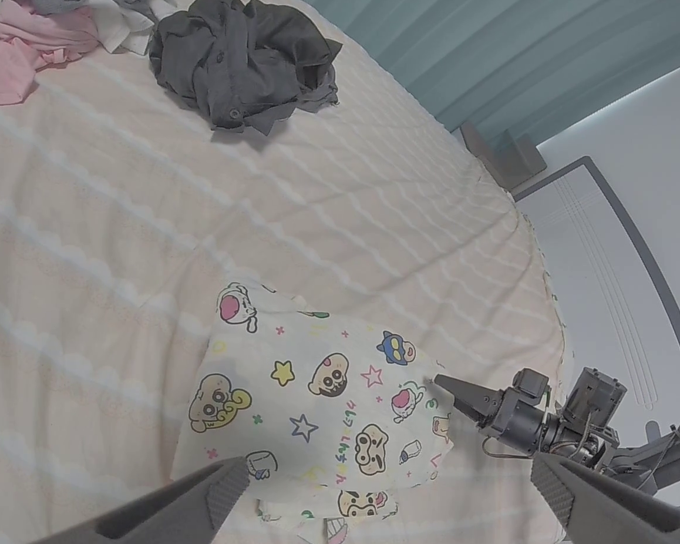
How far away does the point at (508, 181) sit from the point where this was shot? about 1400 mm
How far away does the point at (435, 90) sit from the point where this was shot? about 1364 mm
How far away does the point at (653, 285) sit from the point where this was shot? about 662 mm
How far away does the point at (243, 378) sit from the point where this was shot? about 231 mm
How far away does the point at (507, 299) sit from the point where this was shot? about 648 mm
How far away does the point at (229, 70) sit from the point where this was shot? about 348 mm
